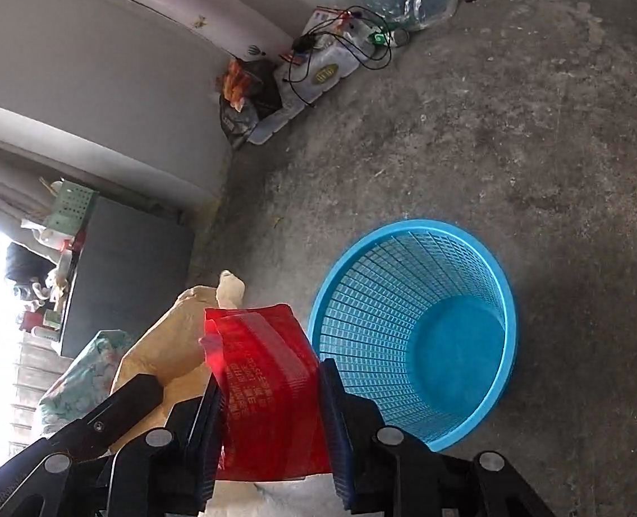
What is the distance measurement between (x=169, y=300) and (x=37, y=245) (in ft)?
2.006

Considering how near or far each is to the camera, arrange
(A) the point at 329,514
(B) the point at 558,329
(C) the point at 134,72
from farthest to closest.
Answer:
(C) the point at 134,72, (A) the point at 329,514, (B) the point at 558,329

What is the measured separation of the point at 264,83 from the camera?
0.910 m

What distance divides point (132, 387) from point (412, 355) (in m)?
0.472

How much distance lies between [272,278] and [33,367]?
6.824 ft

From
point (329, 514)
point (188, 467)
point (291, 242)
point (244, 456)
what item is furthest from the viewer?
point (291, 242)

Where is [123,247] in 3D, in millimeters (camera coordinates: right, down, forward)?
(-663, -51, 1052)

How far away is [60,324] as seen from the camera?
918 mm

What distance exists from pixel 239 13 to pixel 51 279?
1118 millimetres

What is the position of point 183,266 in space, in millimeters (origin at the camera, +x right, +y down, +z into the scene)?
(-501, 23, 1219)

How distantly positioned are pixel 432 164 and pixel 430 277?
0.926 ft

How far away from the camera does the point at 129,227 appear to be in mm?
1079

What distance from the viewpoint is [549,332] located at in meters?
0.407

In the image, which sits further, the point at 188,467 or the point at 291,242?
the point at 291,242

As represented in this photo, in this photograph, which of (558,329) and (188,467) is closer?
(188,467)

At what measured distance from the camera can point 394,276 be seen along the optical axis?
46.2 centimetres

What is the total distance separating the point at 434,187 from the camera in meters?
0.623

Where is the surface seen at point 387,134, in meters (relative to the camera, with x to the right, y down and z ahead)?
(0.163, -0.285, 0.749)

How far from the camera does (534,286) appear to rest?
445 millimetres

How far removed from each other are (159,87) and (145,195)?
43.3cm

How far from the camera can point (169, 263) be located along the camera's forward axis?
1.178 m

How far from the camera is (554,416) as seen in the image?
35.9 centimetres

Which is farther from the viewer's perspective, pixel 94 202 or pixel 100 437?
pixel 94 202
